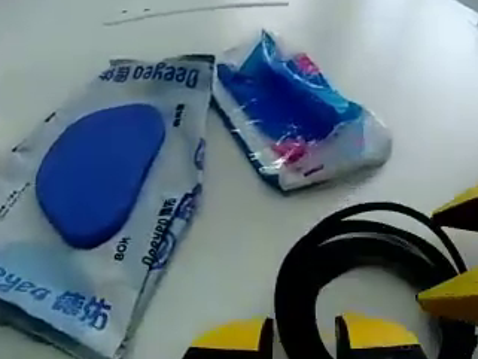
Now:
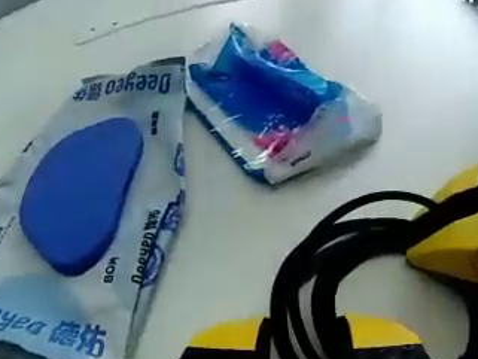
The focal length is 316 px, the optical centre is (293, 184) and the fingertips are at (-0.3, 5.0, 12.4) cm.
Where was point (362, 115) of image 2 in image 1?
[376, 137]
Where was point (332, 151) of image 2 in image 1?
[344, 167]
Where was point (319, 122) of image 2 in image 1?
[335, 139]
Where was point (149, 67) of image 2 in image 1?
[178, 60]
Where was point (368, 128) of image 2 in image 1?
[379, 150]
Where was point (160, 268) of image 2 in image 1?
[170, 254]
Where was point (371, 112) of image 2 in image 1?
[384, 135]
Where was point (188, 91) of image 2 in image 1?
[213, 89]
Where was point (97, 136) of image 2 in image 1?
[120, 118]
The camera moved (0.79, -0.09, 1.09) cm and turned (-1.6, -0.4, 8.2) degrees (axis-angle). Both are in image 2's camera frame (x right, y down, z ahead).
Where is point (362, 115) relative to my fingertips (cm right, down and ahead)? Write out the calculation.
Same point in image 1: (376, 137)
Lens distortion: small
Without the rotation = (376, 137) rotated by (1.6, 0.4, -8.2) degrees = (371, 116)
Parallax in x = 371 − 362 = 9 px, too small to triangulate
Estimated depth ≈ 19.0 cm
Right of the camera ≈ 4.3 cm
Down from the camera ≈ -4.3 cm
From the fingertips = (right, down, depth) − fingertips = (4.3, -4.3, 19.0) − (-0.3, 5.0, 12.4) = (4.6, -9.3, 6.6) cm
Would the fingertips close on that exact spot? no
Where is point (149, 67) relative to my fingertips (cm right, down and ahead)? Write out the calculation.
Same point in image 1: (178, 60)
Lens distortion: too large to triangulate
Estimated depth ≈ 20.7 cm
Right of the camera ≈ -10.8 cm
Down from the camera ≈ -8.8 cm
From the fingertips = (right, down, depth) − fingertips = (-10.8, -8.8, 20.7) − (-0.3, 5.0, 12.4) = (-10.5, -13.8, 8.3) cm
Would the fingertips close on that exact spot? no
